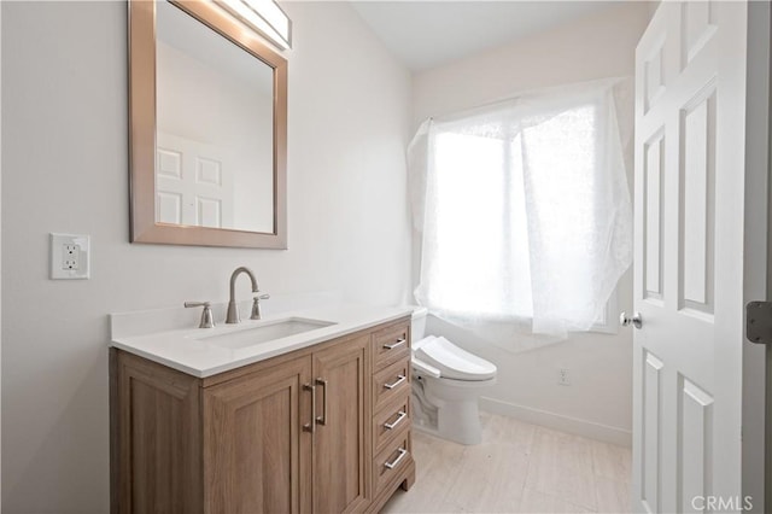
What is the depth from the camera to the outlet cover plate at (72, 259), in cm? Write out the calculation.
Opposite edges: (70, 234), (70, 279)
Physical size across the view ≈ 12.6 cm
Apparent size = 279 − 234 = 45 px
Focal length ≈ 330 px
Distance from the camera = focal length × physical size ÷ apparent size = 330 × 12.6 ÷ 45 = 92.4 cm
